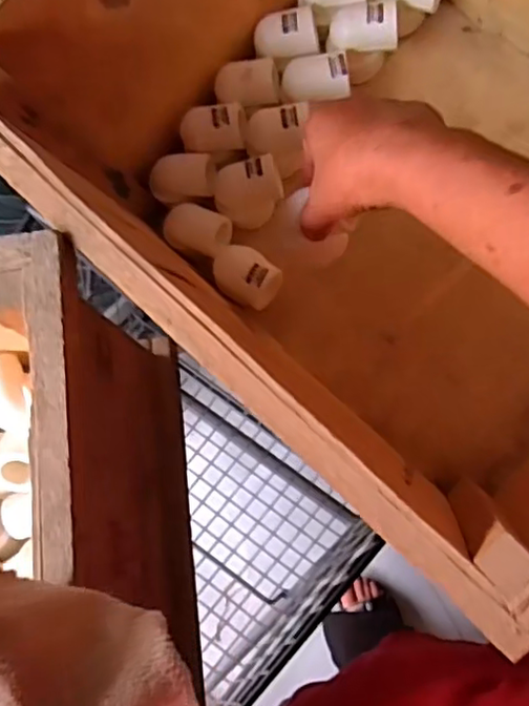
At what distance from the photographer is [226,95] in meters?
0.551

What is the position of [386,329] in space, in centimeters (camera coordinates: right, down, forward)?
(10.0, -1.9, 54.0)

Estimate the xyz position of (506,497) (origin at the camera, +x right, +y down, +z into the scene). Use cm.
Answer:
(18.1, 10.8, 48.8)

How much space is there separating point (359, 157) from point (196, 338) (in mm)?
120

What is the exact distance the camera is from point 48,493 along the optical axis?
0.307 m

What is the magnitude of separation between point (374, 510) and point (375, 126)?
188 millimetres

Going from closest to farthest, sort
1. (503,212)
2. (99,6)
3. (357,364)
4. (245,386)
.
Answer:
(503,212), (245,386), (99,6), (357,364)

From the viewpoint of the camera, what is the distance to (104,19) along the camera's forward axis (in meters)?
0.428

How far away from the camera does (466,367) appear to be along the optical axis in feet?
1.703

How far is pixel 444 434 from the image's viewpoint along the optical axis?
52.4cm

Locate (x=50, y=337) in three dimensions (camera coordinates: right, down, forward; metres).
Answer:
(-0.103, -0.007, 0.324)

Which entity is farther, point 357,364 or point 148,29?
point 357,364

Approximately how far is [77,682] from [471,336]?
15.18 inches

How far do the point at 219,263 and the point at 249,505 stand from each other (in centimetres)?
20.8

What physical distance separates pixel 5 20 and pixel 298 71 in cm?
23.2

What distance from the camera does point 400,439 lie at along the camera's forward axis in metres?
0.537

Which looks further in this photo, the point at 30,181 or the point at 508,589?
the point at 30,181

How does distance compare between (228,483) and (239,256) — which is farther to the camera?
(228,483)

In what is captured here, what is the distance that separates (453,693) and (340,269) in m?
0.320

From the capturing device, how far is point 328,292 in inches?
21.43

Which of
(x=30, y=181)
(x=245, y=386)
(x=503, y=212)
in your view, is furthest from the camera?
(x=30, y=181)

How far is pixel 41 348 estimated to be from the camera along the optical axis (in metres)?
0.324

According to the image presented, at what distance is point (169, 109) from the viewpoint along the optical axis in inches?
21.83
